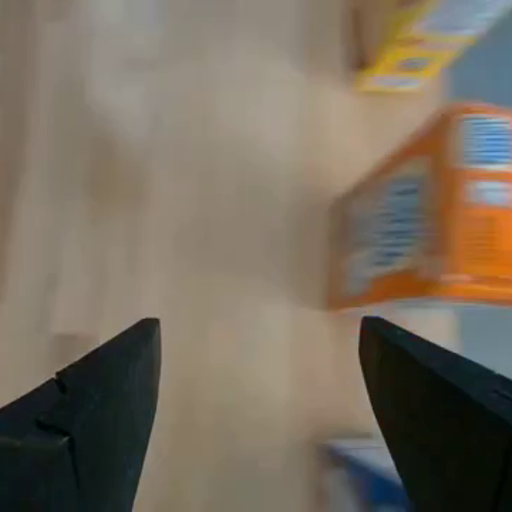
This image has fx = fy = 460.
Relative to the gripper, how far over to the left or right is the orange box at x=447, y=206? Roughly is fine. Spell it out.

Right seven centimetres.

What's the approach-axis offset to the orange box at x=447, y=206 from the fingertips? Roughly is fine. Spell it out.

Seven centimetres.

